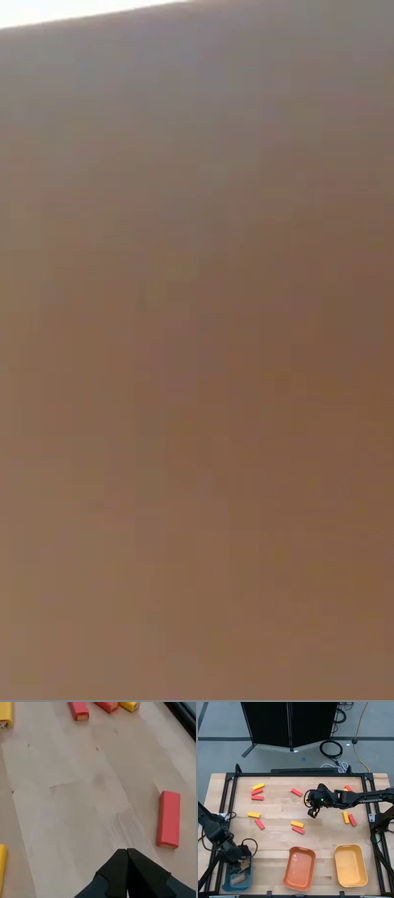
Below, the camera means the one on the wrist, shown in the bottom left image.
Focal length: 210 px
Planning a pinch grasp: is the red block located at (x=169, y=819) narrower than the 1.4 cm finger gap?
no
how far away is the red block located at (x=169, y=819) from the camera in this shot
256 mm
